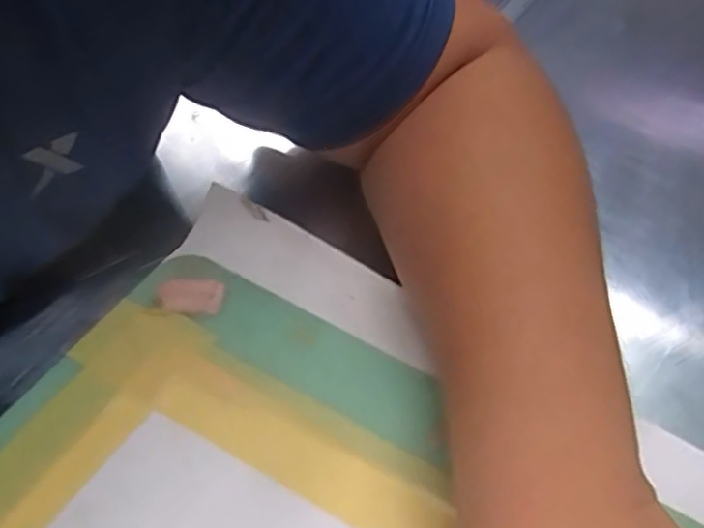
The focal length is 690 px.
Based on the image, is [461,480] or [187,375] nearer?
[461,480]

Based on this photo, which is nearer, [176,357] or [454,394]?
[454,394]

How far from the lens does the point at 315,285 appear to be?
1.173 ft

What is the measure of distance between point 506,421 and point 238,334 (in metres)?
0.150

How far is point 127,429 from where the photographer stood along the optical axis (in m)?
0.297

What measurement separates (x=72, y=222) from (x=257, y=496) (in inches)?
6.02

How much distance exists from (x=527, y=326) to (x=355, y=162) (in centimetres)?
16.4

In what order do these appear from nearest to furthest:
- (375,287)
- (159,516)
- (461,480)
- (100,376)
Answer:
(461,480) < (159,516) < (100,376) < (375,287)

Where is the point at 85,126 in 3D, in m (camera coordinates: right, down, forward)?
(-0.115, -0.059, 0.290)

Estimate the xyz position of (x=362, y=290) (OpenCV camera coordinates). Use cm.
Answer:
(0.5, 1.4, 35.2)

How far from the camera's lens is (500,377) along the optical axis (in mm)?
237

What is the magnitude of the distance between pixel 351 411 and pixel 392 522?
0.172 ft

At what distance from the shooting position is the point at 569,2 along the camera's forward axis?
0.673m

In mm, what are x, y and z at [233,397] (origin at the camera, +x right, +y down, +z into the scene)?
(-54, 61, 310)

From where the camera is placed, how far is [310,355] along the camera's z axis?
32.8 cm

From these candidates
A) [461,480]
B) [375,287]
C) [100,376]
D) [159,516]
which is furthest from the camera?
[375,287]

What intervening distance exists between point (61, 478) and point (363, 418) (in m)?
0.131

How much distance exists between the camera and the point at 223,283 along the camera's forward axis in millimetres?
347

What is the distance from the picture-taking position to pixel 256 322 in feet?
1.103

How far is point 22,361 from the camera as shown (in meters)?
0.315

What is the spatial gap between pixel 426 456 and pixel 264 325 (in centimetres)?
10.0

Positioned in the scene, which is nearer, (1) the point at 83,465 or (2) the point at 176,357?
(1) the point at 83,465

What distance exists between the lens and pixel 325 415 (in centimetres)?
30.9
